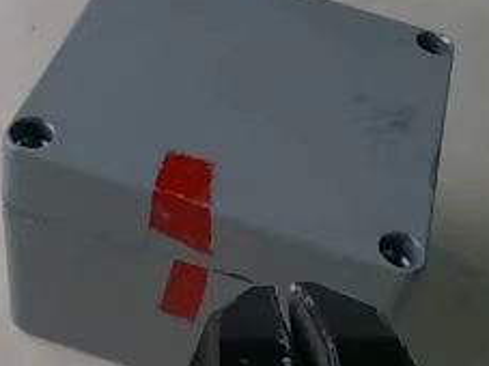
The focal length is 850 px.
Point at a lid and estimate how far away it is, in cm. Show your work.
Pixel: (240, 97)
Edge pixels: (47, 68), (431, 181)
Apparent span = sqrt((431 - 47)**2 + (181 - 68)**2) = 400 px
True span ~ 7.5 cm
Depth = focal length * true span / apparent span = 850 * 7.5 / 400 = 15.9 cm
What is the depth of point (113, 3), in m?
0.177
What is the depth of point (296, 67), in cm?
17.4
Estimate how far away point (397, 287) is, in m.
0.143
